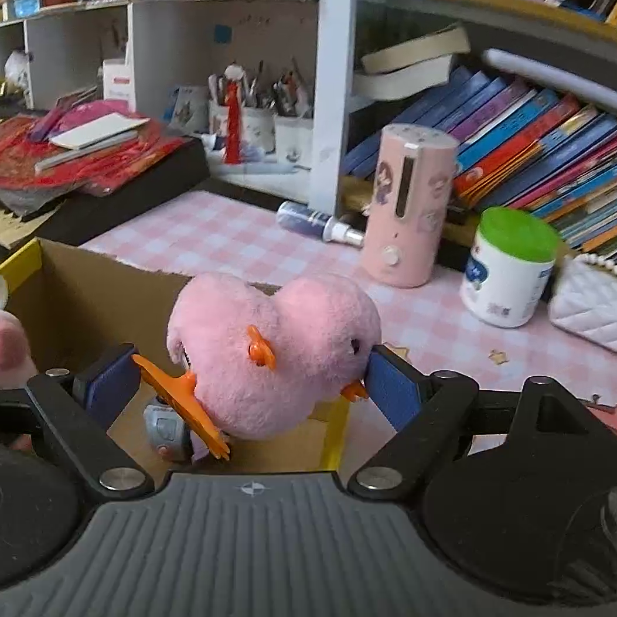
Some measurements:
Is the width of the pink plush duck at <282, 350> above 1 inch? yes
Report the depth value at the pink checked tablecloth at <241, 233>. 22.3 inches
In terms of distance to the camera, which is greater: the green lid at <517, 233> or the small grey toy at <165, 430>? the green lid
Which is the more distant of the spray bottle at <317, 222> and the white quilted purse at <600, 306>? the spray bottle
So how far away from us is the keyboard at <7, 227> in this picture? 21.1 inches
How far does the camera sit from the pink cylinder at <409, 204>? 16.4 inches
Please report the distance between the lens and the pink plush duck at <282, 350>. 4.8 inches
